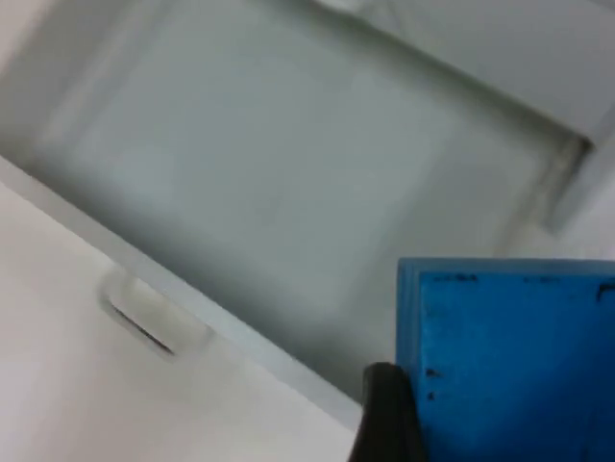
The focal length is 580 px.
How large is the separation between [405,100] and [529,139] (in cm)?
8.2

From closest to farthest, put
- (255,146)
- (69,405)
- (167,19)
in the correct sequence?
(69,405)
(255,146)
(167,19)

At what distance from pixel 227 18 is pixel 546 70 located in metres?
0.244

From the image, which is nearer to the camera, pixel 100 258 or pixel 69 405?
pixel 69 405

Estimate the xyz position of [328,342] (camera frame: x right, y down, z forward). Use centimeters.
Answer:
(1.3, 5.7, 35.4)

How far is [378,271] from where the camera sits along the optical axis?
36.9 centimetres

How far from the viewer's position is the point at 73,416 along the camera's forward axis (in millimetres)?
340

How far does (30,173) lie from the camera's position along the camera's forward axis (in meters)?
0.393

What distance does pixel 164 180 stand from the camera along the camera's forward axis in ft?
1.284

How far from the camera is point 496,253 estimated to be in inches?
14.64

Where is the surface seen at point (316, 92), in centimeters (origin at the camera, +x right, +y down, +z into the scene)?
(0.7, -10.8, 40.9)

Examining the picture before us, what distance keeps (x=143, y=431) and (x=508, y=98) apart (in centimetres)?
27.0

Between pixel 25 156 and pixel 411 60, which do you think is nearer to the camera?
pixel 411 60

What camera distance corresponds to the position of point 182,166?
1.296 feet

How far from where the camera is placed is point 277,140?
15.79 inches

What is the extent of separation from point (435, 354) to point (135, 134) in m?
0.342

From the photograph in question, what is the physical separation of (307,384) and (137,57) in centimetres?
26.7

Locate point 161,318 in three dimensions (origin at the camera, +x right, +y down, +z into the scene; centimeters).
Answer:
(-8.8, 4.3, 36.0)

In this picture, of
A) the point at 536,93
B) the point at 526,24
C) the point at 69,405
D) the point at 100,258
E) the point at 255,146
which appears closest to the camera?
the point at 526,24

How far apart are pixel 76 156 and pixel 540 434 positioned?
14.30 inches

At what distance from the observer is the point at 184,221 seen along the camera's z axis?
1.251ft

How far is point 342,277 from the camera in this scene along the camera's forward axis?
367mm

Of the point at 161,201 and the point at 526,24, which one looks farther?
the point at 161,201
